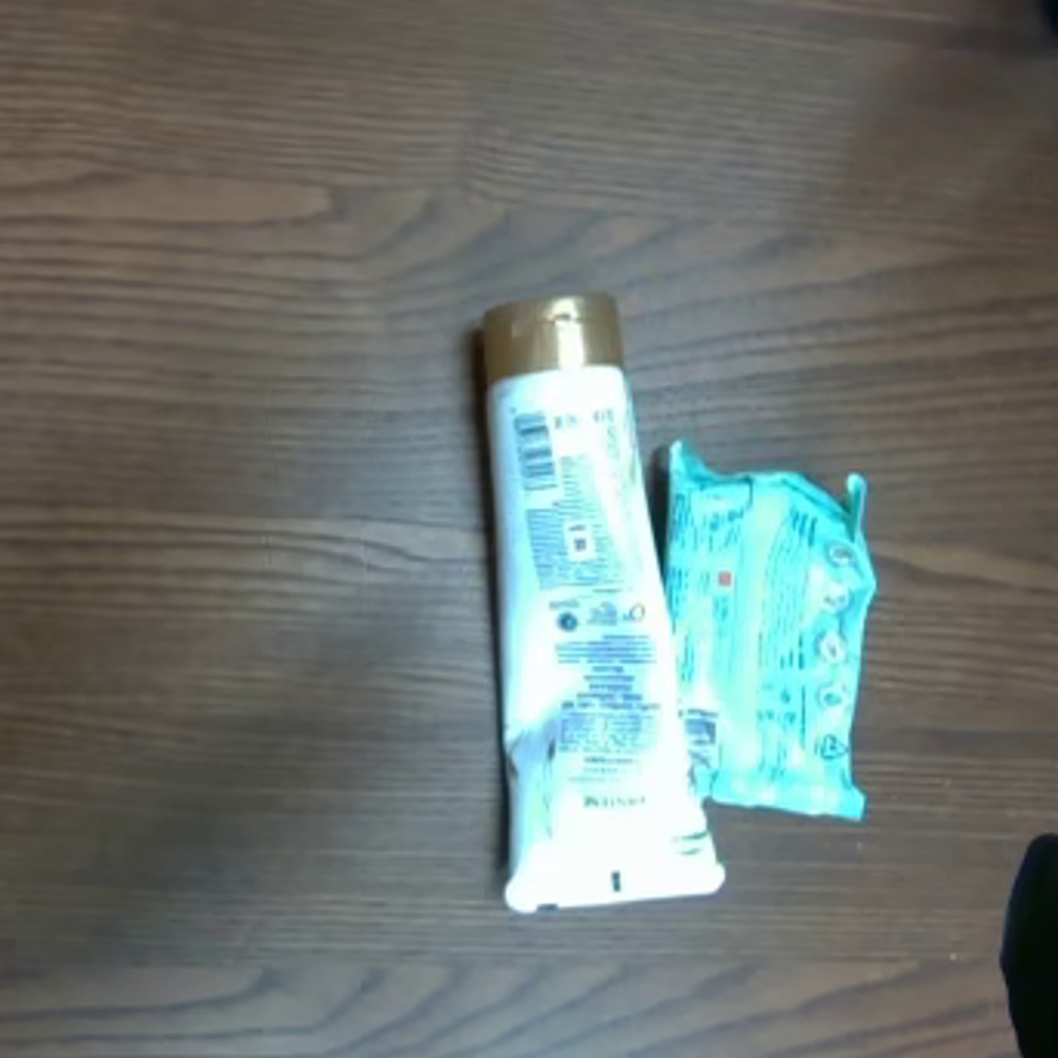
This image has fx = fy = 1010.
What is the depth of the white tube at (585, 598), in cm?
34.6
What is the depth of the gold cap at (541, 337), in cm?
34.4
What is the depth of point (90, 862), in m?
0.35
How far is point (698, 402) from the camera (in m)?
0.38
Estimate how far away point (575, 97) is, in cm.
38.0
